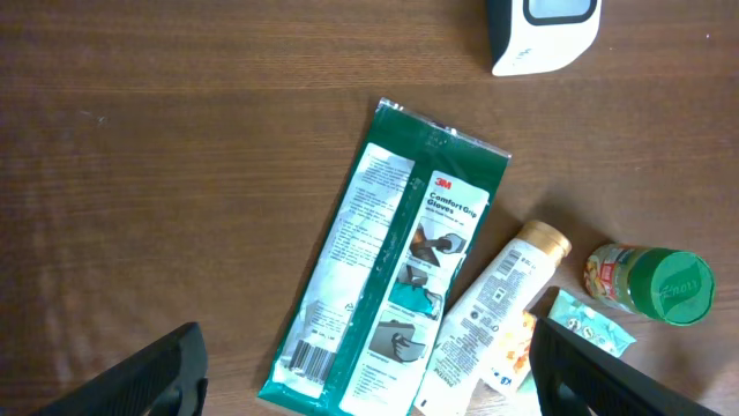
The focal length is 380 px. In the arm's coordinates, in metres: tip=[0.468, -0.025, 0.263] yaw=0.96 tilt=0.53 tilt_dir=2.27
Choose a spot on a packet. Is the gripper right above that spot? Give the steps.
Packet: at (352, 354)
Where the gripper would land: (327, 257)
Offset right in the image ~ 0.024 m
Offset up in the image ~ -0.088 m
Image right, in the arm's axes = (cos(yaw), sin(yaw)) = (cos(0.96), sin(0.96)) = (0.574, 0.819)
Image up, in the arm's axes = (-sin(yaw), cos(yaw)) = (-0.819, 0.574)
Move = offset right * image right + offset up * image up = 0.024 * (0.574, 0.819) + (-0.088) * (-0.819, 0.574) = (0.086, -0.031) m
Target = tip + move = (0.468, -0.025) + (0.086, -0.031) = (0.554, -0.056) m
Distance to move = sqrt(0.086**2 + (-0.031)**2) = 0.091 m
Lined up (within 0.02 m)? 0.091 >= 0.02, so no
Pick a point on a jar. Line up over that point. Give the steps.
Jar: at (652, 282)
Where the gripper would land: (327, 257)
Offset right in the image ~ 0.280 m
Offset up in the image ~ -0.016 m
Image right, in the arm's axes = (cos(yaw), sin(yaw)) = (cos(0.96), sin(0.96)) = (0.574, 0.819)
Image up, in the arm's axes = (-sin(yaw), cos(yaw)) = (-0.819, 0.574)
Move = offset right * image right + offset up * image up = 0.280 * (0.574, 0.819) + (-0.016) * (-0.819, 0.574) = (0.174, 0.220) m
Target = tip + move = (0.468, -0.025) + (0.174, 0.220) = (0.642, 0.195) m
Distance to move = sqrt(0.174**2 + 0.220**2) = 0.280 m
Already lined up (within 0.02 m)? 0.280 >= 0.02, so no
